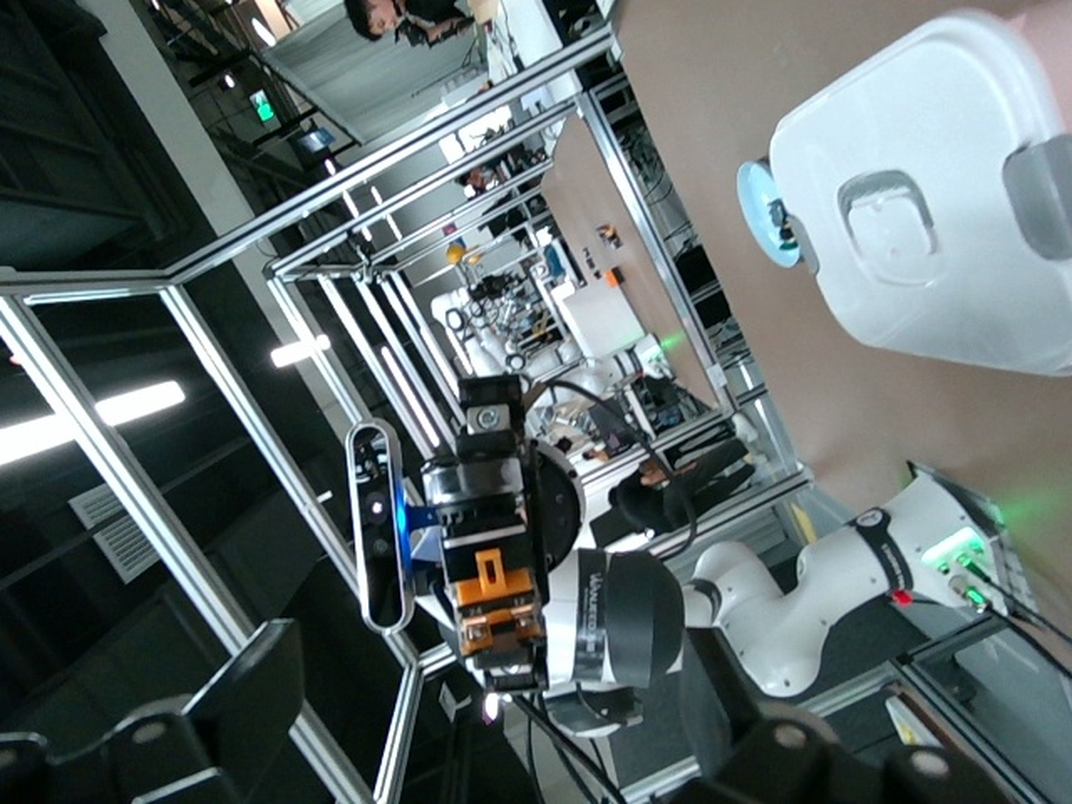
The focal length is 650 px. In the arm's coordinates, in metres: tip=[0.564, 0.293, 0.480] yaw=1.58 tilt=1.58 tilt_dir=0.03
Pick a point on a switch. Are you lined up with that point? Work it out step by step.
Switch: at (503, 597)
Going straight down, the gripper lands: right of the image
Offset right in the image ≈ 0.010 m (measured parallel to the ground, though from here the point appears left of the landing spot)
Offset up in the image ≈ -0.051 m
Image right, in the arm's axes = (cos(yaw), sin(yaw)) = (cos(1.58), sin(1.58)) = (-0.009, 1.000)
Image up, in the arm's axes = (-sin(yaw), cos(yaw)) = (-1.000, -0.009)
Move = offset right · image right + offset up · image up = 0.010 · (-0.009, 1.000) + (-0.051) · (-1.000, -0.009) = (0.051, 0.010) m
Goal = tip + move = (0.564, 0.293) + (0.051, 0.010) = (0.615, 0.303) m
Length of the move = √(0.051² + 0.010²) = 0.052 m
Lined up (within 0.02 m)? 0.052 ≥ 0.02, so no
